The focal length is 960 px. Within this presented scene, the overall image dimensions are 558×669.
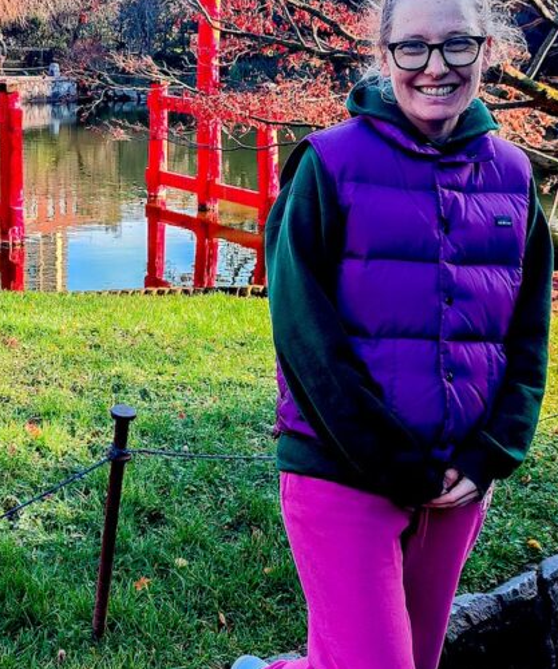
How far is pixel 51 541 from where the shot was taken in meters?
2.75

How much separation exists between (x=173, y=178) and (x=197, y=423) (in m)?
9.38

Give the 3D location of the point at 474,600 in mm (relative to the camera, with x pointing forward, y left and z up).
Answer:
(2580, -505, -691)

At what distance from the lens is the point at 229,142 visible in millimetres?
19118

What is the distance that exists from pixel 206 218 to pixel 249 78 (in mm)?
3685

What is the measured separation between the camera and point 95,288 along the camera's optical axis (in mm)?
9588

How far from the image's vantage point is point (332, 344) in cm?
156

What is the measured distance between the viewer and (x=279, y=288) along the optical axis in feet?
5.33

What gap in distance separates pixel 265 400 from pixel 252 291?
4.30m

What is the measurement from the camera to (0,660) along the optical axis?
86.5 inches

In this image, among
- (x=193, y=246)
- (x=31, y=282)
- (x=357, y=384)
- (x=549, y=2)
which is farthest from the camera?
(x=193, y=246)

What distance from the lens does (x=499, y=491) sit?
11.1ft

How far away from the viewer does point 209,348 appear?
17.0ft

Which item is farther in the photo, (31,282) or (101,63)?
(101,63)

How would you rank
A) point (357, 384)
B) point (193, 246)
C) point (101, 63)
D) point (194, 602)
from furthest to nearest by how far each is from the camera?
point (101, 63)
point (193, 246)
point (194, 602)
point (357, 384)

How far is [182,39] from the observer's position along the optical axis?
2146 cm

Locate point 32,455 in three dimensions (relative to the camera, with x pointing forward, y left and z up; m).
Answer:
(3.29, 0.86, -0.42)

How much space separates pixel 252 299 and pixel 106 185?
8772 mm

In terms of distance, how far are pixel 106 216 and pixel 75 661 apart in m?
11.4

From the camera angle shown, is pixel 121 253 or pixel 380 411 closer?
pixel 380 411

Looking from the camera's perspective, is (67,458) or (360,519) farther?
(67,458)

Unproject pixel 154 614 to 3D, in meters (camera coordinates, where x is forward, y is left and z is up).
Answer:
(2.44, 0.32, -0.71)

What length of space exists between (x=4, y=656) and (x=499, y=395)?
51.0 inches
